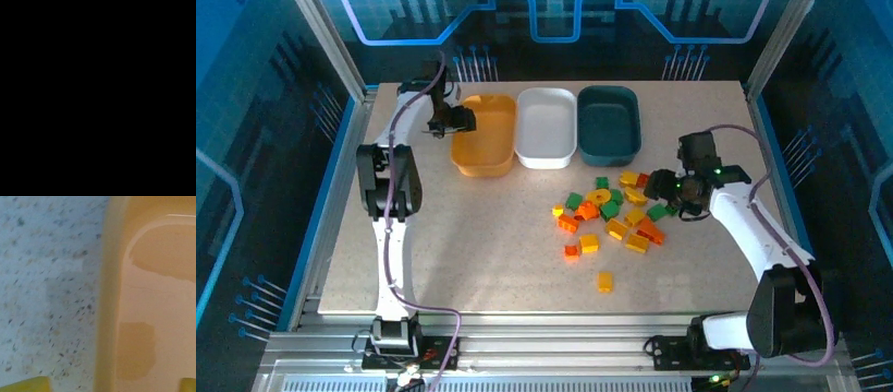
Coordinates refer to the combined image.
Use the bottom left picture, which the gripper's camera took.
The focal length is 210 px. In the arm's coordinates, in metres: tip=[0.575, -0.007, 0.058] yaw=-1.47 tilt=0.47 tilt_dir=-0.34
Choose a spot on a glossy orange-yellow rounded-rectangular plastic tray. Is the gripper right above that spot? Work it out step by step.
Glossy orange-yellow rounded-rectangular plastic tray: at (192, 317)
Going straight down, the gripper lands at: (101, 363)
Error right in the picture ~ 0.059 m
Error up in the picture ~ 0.028 m
Picture right, in the arm's axes = (cos(yaw), sin(yaw)) = (cos(-1.47), sin(-1.47)) = (0.101, -0.995)
Picture up, in the arm's axes = (-sin(yaw), cos(yaw)) = (0.995, 0.101)
Move = error right * picture right + error up * picture up = 0.059 * (0.101, -0.995) + 0.028 * (0.995, 0.101) = (0.034, -0.056) m
Target = tip + move = (0.575, -0.007) + (0.034, -0.056) = (0.609, -0.063) m
Distance to move = sqrt(0.034**2 + (-0.056)**2) = 0.066 m
Lined up (within 0.02 m)? 0.066 >= 0.02, so no
